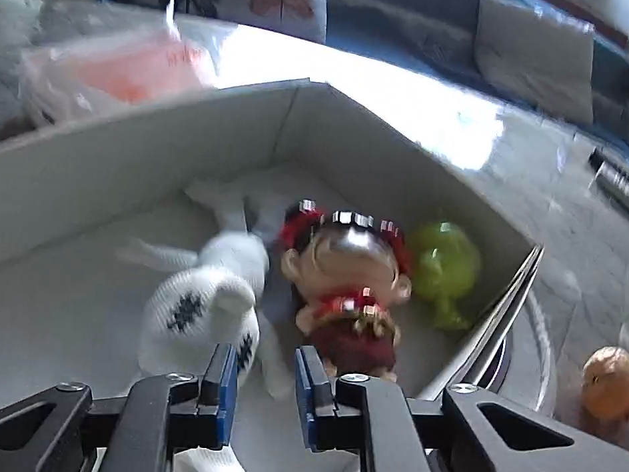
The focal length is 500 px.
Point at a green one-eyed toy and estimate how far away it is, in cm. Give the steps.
Pixel: (446, 260)
Endpoints: (441, 221), (453, 330)
Size in the image = √((453 - 441)² + (330 - 221)²) = 110 px
Actual size ≈ 6.2 cm
Depth = focal length × actual size / size in the image = 500 × 6.2 / 110 = 28.2 cm
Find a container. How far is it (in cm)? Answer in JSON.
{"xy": [20, 296], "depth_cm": 21.3}
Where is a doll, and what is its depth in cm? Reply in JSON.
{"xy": [346, 266], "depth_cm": 22.6}
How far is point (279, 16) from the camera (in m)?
1.418
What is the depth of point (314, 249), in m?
0.233
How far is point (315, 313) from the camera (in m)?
0.216
